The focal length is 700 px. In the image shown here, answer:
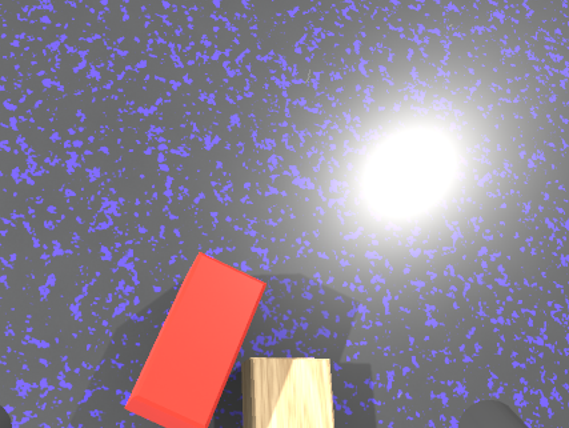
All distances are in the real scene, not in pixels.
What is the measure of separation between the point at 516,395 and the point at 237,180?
0.144m

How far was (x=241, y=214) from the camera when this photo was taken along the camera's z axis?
28.6cm

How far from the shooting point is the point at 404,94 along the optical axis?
33.3 cm

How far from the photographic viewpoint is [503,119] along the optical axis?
34.4cm

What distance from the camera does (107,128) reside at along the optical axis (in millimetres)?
282

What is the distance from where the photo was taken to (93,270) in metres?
0.259

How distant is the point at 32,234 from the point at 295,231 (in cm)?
10.4

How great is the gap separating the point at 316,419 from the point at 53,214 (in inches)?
4.88

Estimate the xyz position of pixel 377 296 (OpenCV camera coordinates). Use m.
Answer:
(0.038, 0.034, 0.290)

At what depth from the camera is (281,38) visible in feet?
1.065

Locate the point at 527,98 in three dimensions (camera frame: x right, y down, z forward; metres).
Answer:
(0.117, -0.056, 0.354)

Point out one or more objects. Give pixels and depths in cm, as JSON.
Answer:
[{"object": "block", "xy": [196, 347], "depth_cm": 22.7}]

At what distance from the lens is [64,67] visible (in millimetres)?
287

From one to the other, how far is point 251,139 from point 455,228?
0.097 meters

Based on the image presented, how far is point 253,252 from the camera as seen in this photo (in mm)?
281
